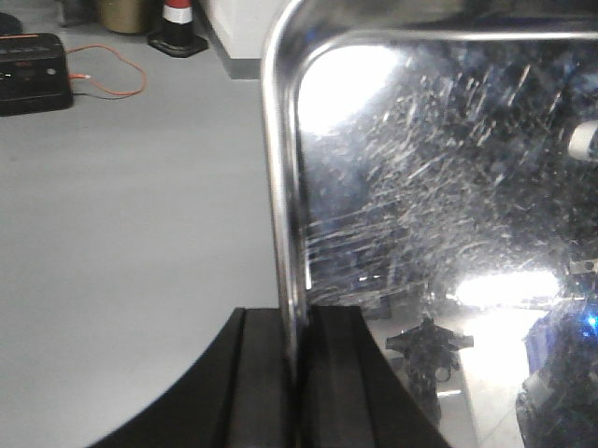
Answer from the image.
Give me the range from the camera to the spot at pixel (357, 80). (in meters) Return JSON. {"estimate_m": 0.16}
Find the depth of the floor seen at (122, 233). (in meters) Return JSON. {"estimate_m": 1.57}
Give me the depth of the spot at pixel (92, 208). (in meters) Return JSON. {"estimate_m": 1.63}
